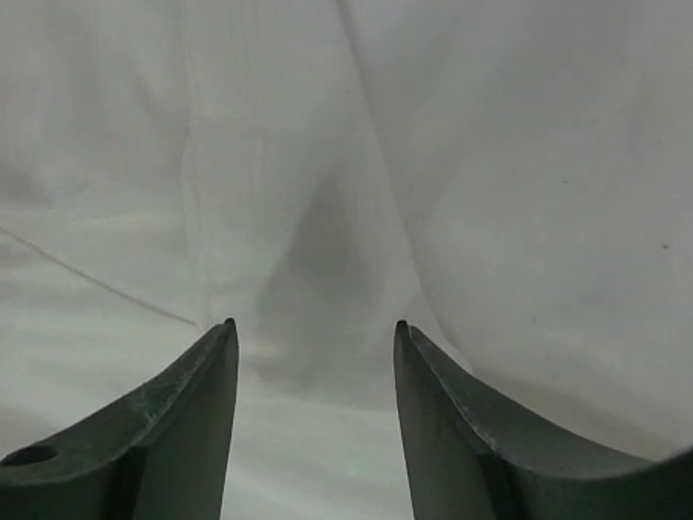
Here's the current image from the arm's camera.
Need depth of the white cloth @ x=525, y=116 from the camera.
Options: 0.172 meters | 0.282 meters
0.172 meters
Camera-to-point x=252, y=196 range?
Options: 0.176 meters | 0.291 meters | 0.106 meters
0.176 meters
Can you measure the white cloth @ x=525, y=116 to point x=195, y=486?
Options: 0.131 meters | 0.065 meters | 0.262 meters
0.131 meters
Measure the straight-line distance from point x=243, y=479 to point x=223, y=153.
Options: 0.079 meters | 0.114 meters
0.114 meters
